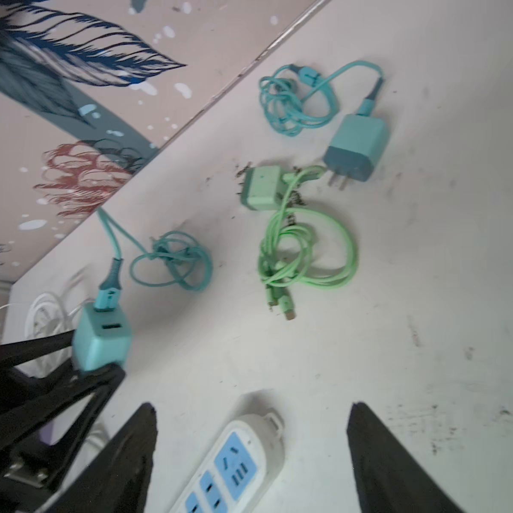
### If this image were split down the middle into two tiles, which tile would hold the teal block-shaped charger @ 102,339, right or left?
left

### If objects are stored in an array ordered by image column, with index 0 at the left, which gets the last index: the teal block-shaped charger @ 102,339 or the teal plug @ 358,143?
the teal plug

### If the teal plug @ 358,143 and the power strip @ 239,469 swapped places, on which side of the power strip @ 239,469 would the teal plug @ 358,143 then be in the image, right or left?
left

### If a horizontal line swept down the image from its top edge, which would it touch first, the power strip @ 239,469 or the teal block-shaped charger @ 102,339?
the teal block-shaped charger

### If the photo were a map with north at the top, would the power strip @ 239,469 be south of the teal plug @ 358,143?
yes

